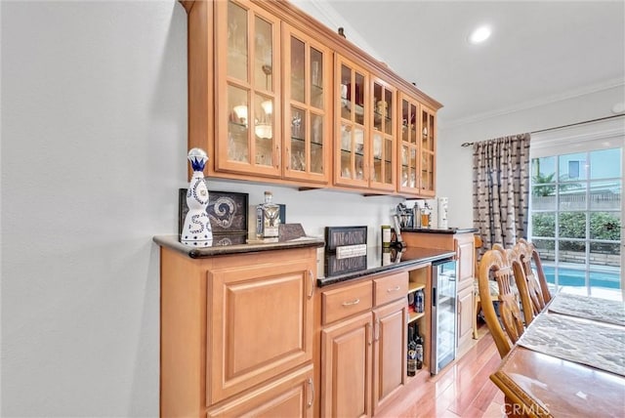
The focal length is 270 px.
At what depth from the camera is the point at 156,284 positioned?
1.21 metres

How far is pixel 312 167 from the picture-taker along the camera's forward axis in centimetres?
154

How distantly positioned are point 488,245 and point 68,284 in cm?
385

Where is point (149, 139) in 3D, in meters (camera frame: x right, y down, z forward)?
(-0.74, -0.32, 1.21)

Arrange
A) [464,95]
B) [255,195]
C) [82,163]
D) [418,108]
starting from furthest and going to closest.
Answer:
[464,95], [418,108], [255,195], [82,163]

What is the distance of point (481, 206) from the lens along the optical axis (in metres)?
3.38

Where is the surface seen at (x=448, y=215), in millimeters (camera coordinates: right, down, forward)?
(1934, 90, 3766)

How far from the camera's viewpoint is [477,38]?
84.1 inches

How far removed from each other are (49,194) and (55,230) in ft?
0.45

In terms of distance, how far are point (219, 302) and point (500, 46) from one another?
112 inches

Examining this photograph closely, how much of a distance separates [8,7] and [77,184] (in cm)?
64

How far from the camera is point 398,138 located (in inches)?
85.0

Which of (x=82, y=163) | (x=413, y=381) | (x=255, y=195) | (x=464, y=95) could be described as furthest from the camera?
(x=464, y=95)

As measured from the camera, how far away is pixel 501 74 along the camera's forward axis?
2.63 m

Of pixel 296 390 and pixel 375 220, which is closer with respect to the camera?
pixel 296 390

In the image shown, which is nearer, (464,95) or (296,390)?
(296,390)

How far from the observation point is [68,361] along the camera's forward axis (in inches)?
40.2

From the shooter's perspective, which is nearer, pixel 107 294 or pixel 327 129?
pixel 107 294

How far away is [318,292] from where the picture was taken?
126 centimetres

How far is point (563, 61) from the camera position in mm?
2398

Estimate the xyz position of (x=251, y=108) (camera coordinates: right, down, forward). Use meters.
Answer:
(-0.29, -0.47, 1.26)

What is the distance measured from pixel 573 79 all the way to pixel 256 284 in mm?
3661

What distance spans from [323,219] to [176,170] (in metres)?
1.03
